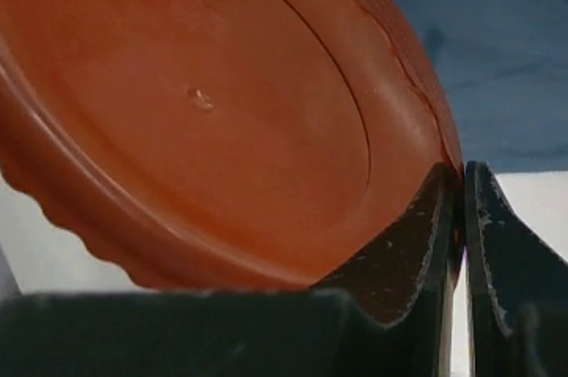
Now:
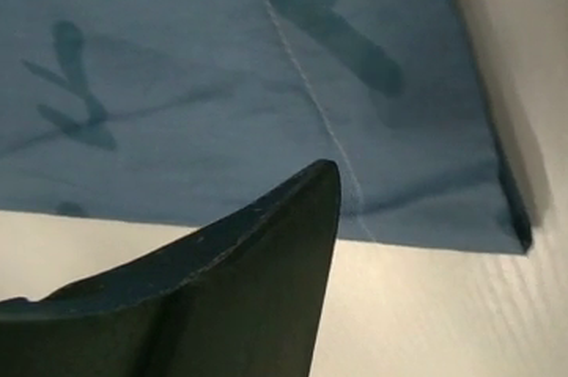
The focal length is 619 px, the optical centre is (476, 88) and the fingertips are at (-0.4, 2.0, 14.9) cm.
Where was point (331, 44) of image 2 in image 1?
out of view
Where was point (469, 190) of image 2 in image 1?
out of view
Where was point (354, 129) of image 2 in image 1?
out of view
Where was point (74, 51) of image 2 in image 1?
[436, 46]
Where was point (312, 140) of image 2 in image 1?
out of view
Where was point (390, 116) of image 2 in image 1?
out of view
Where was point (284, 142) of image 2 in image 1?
[557, 101]
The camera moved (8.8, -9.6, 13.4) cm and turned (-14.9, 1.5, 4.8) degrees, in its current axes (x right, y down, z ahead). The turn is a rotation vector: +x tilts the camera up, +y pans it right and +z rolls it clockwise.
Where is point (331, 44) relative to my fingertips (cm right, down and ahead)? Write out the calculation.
In image 1: out of view, so can't triangulate
Depth by eye: about 15.1 cm
Right of the camera = (x - centre x) * depth / focal length = (331 - 476) * 15.1 / 619 = -3.5 cm
Down from the camera = (y - centre y) * depth / focal length = (44 - 88) * 15.1 / 619 = -1.1 cm
Offset = (right, down, depth) - fingertips = (-3.5, -1.1, 15.1) - (-0.4, 2.0, 14.9) = (-3.1, -3.1, 0.2) cm
Between the fingers? no
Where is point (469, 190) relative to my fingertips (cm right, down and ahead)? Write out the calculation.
In image 1: out of view, so can't triangulate
Depth by eye: about 16.4 cm
Right of the camera = (x - centre x) * depth / focal length = (469 - 476) * 16.4 / 619 = -0.2 cm
Down from the camera = (y - centre y) * depth / focal length = (190 - 88) * 16.4 / 619 = 2.7 cm
Offset = (right, down, depth) - fingertips = (-0.2, 2.7, 16.4) - (-0.4, 2.0, 14.9) = (0.2, 0.7, 1.5) cm
Between the fingers? maybe
